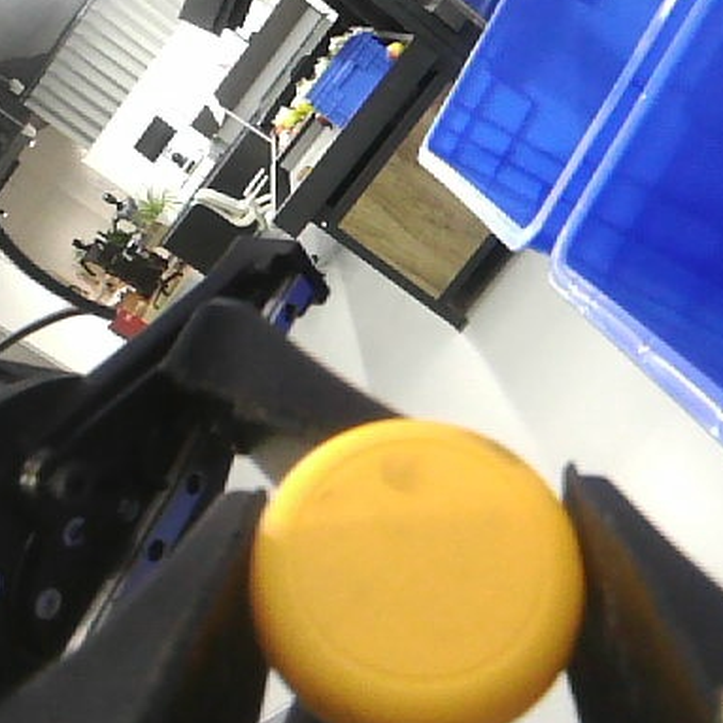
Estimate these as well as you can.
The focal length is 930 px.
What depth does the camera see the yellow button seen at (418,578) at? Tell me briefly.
The camera is separated from the yellow button seen at (418,578) by 0.101 m.
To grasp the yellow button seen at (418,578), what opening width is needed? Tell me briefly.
To fit around the yellow button seen at (418,578), the fingers should spread 0.036 m.
